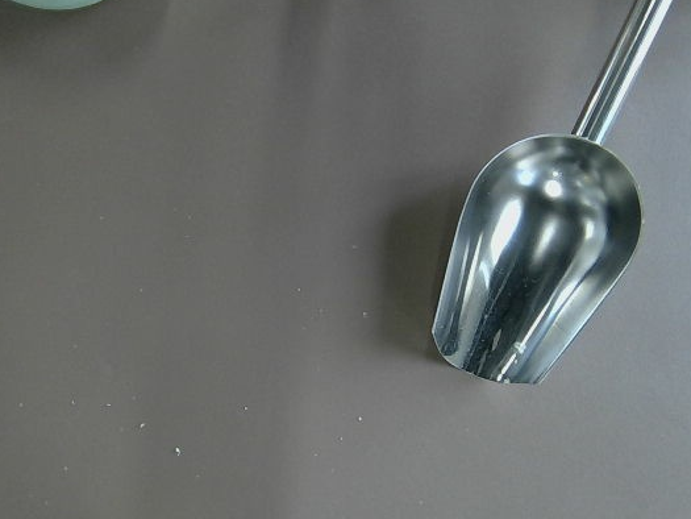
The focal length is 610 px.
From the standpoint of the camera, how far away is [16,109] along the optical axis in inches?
15.22

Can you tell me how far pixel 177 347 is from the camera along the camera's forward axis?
1.229 feet

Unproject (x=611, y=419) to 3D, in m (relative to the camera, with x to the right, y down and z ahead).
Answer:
(0.160, 0.097, 0.370)

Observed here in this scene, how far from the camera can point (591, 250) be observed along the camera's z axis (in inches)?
13.75

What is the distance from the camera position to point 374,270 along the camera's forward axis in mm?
378

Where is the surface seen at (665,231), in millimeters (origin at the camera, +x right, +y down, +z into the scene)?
(197, -17, 378)

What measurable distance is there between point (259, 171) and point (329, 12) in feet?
0.367

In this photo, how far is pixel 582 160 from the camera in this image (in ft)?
1.115

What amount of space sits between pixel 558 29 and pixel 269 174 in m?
0.205

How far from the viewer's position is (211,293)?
37.7cm

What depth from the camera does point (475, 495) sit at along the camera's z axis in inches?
14.45

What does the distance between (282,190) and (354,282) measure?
74 mm

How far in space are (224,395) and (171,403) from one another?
3.3cm

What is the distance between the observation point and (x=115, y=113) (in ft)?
1.266

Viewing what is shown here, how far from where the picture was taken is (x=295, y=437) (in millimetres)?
370

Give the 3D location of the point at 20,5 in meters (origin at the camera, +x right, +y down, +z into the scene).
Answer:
(-0.211, -0.165, 0.392)

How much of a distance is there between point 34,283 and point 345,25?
255 mm

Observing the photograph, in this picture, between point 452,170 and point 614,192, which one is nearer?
point 614,192

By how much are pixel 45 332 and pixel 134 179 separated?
11.0cm

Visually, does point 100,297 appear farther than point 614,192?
Yes

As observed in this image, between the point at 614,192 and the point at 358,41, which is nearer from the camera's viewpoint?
the point at 614,192
